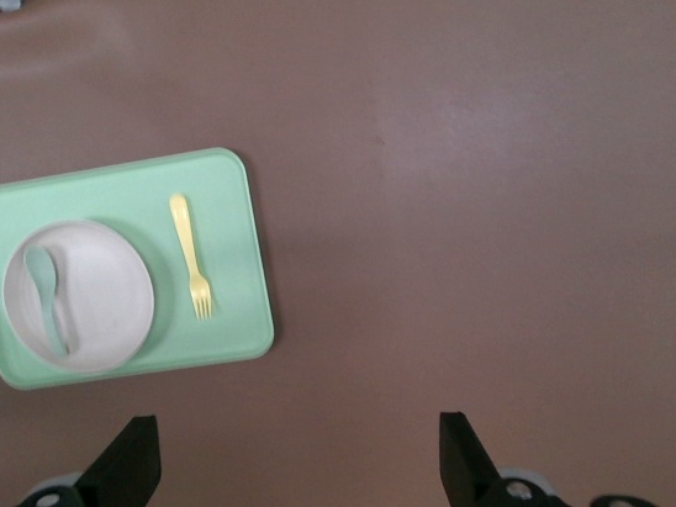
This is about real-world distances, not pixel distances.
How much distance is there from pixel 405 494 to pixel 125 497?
592mm

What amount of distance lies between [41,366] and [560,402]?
0.683 meters

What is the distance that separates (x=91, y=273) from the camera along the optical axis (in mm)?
607

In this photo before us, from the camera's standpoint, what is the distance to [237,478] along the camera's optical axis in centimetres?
64.5

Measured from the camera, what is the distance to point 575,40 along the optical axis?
1.793 feet

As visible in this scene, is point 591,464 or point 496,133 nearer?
point 496,133

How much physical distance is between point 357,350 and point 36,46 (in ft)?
1.806

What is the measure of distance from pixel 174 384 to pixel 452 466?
1.857ft

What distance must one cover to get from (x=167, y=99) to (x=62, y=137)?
14.5cm

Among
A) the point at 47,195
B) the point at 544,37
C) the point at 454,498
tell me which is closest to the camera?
the point at 454,498

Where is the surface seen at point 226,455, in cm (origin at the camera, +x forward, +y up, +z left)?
(64.1, -27.2, 15.0)

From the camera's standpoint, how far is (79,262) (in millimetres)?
605

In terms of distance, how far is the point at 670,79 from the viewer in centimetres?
54.8

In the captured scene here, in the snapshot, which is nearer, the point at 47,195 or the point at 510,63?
the point at 510,63

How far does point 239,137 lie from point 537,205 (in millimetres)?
369

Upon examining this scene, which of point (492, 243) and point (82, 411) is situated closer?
point (492, 243)

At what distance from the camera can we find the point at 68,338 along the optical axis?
0.620 m

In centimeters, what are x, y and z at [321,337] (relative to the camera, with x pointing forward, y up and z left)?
(61.2, -10.7, 2.2)

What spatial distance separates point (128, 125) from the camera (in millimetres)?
583

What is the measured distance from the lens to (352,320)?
607mm

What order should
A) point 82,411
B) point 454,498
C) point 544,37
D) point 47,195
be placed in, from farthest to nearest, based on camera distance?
point 82,411 > point 47,195 > point 544,37 > point 454,498

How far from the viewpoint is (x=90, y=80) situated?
0.578 m

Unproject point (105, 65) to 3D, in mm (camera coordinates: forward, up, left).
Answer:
(575, 231, 286)
